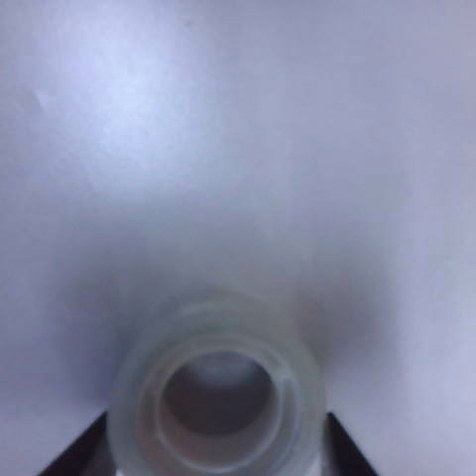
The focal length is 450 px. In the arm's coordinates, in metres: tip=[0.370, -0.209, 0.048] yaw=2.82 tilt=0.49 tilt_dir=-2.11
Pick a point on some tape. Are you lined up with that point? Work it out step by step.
Tape: at (217, 397)
Where the gripper would land: (216, 396)
Gap right in the image ≈ 0.000 m
Gap up in the image ≈ 0.000 m
Image right, in the arm's axes = (cos(yaw), sin(yaw)) = (cos(2.82), sin(2.82)) = (-0.949, 0.316)
Image up, in the arm's axes = (-sin(yaw), cos(yaw)) = (-0.316, -0.949)
Move = gap right * image right + gap up * image up = 0.000 * (-0.949, 0.316) + 0.000 * (-0.316, -0.949) = (0.000, 0.000) m
Goal = tip + move = (0.370, -0.209) + (0.000, 0.000) = (0.370, -0.209) m
Length of the move = sqrt(0.000^2 + 0.000^2) = 0.000 m
Lined up (within 0.02 m)? 0.000 < 0.02, so yes
